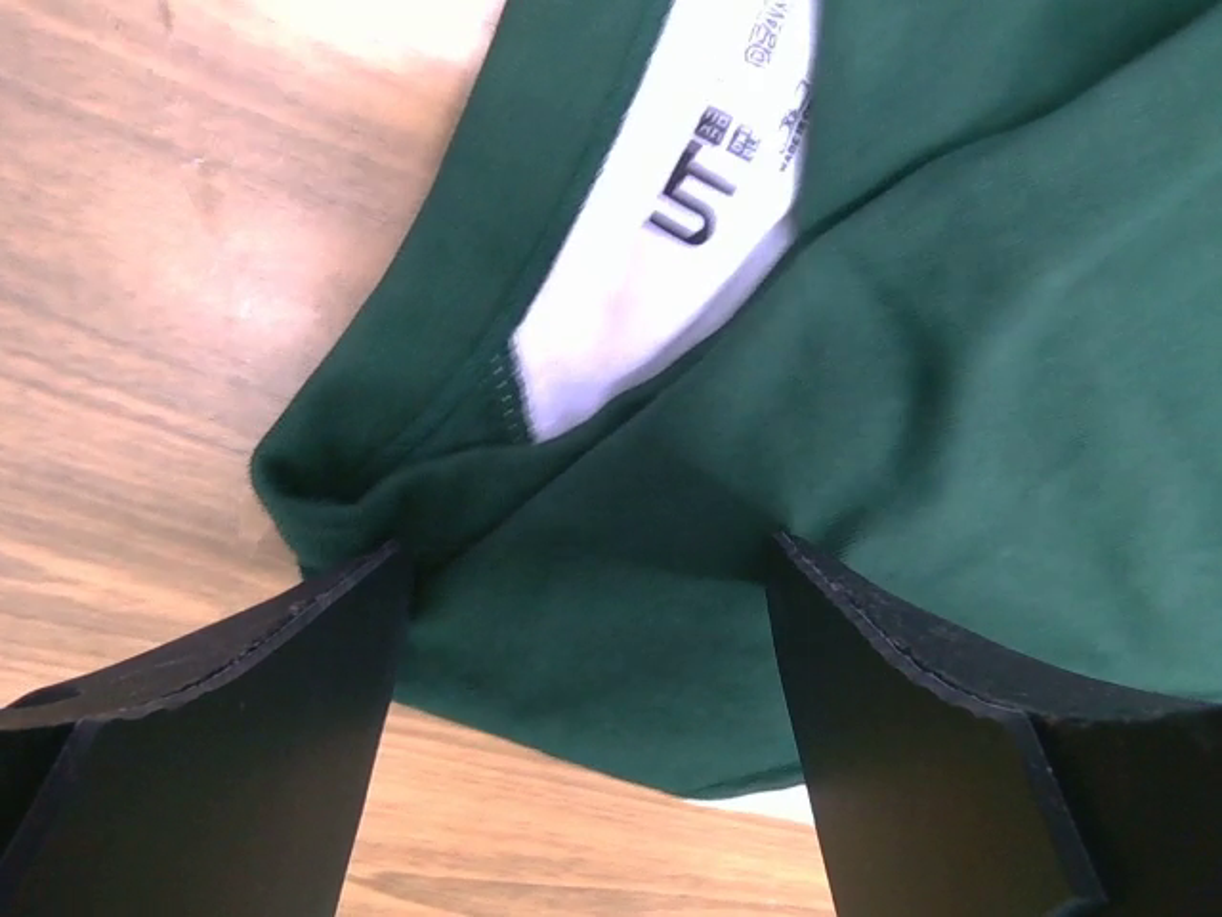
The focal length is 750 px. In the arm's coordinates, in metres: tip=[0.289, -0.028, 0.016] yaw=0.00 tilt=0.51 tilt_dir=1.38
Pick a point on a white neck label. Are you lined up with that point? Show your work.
White neck label: at (659, 230)
Going straight down, the gripper lands at: (587, 550)
Error right in the image ≈ 0.013 m
Error up in the image ≈ 0.061 m
Image right, in the arm's axes = (cos(yaw), sin(yaw)) = (cos(0.00), sin(0.00)) = (1.000, 0.000)
Image up, in the arm's axes = (-sin(yaw), cos(yaw)) = (0.000, 1.000)
Move = error right · image right + error up · image up = 0.013 · (1.000, 0.000) + 0.061 · (0.000, 1.000) = (0.013, 0.061) m
Goal = tip + move = (0.289, -0.028) + (0.013, 0.061) = (0.302, 0.033) m
Distance to move = √(0.013² + 0.061²) = 0.062 m
Lined up (within 0.02 m)? 0.062 ≥ 0.02, so no
